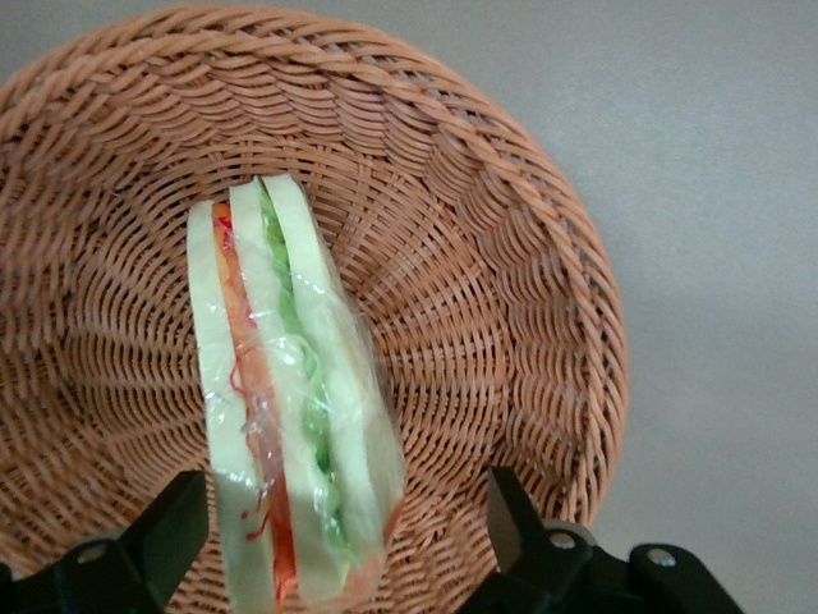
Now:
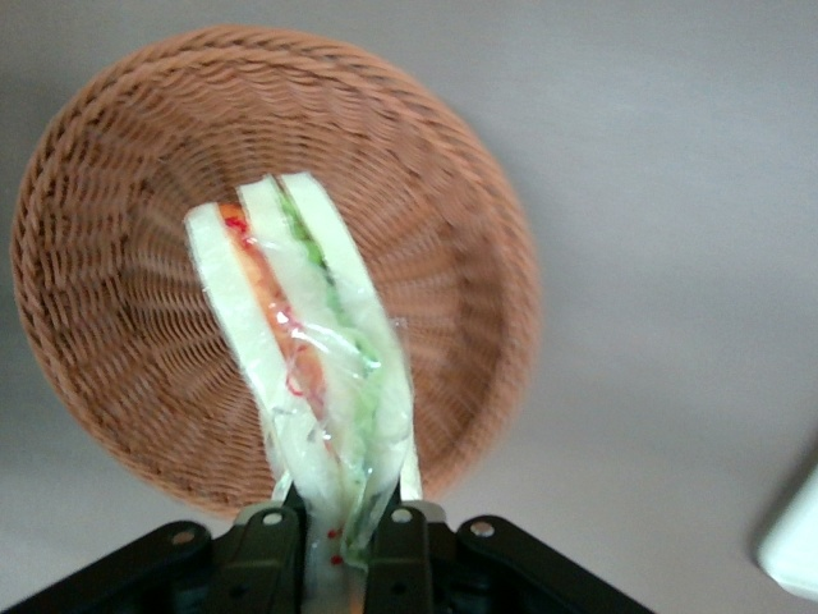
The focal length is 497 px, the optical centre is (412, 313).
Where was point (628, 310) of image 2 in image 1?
[720, 374]
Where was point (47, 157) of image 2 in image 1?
out of view
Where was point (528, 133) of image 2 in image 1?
[593, 153]
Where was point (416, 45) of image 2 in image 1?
[448, 44]
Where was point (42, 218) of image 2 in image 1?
out of view
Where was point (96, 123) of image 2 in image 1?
[18, 141]
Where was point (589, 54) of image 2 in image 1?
[671, 51]
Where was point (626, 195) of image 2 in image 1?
[719, 228]
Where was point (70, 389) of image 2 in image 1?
out of view
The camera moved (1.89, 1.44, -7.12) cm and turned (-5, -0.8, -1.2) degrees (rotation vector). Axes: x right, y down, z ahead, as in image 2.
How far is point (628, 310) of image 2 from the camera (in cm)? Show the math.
Match in image 1: (720, 374)
Lens distortion: small
With the camera's turn undone = (720, 374) rotated by (5, 0.8, 1.2) degrees = (726, 337)
Disparity in x = 726 − 628 = 98 px
Pixels from centre = 726 − 412 = 314 px
Depth = (focal length × move right − pixels from centre × move ahead) ÷ disparity = (497 × 1.89 − 314 × (-7.12)) ÷ 98 = (939.33 − (-2235.68)) ÷ 98 = 3175.01 ÷ 98 = 32.4 cm
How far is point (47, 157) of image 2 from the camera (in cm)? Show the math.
Match in image 1: out of view, so can't triangulate
Depth ≈ 25.0 cm
